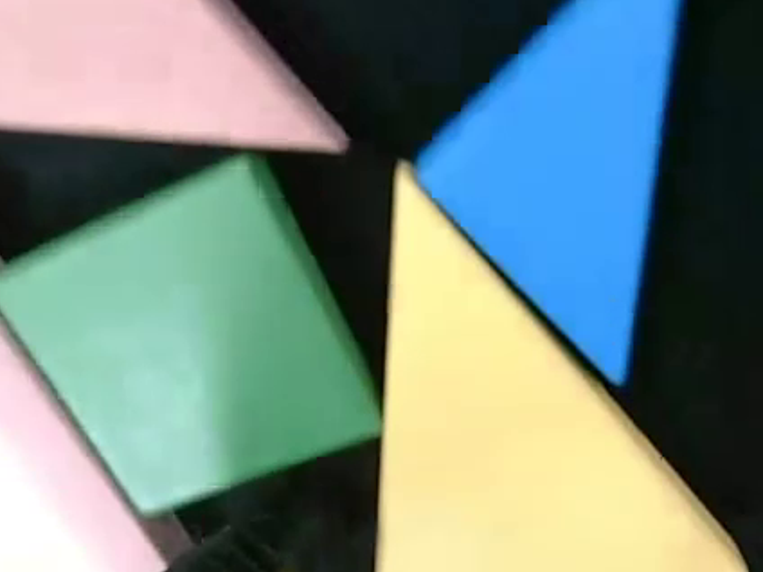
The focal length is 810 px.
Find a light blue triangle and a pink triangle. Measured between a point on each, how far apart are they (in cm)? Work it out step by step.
Light blue triangle: at (583, 166), depth: about 8.6 cm
Pink triangle: at (116, 60), depth: about 8.4 cm
Gap across the image: about 5.0 cm
Depth gap = 8.6 - 8.4 = 0.2 cm
Total distance = sqrt(gap across the image^2 + depth gap^2) = sqrt(5.0^2 + 0.2^2) = 5.0 cm
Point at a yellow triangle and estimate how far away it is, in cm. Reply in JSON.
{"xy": [520, 527], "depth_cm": 11.2}
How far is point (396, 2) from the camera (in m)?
0.084
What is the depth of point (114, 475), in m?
0.111
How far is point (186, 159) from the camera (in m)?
0.094
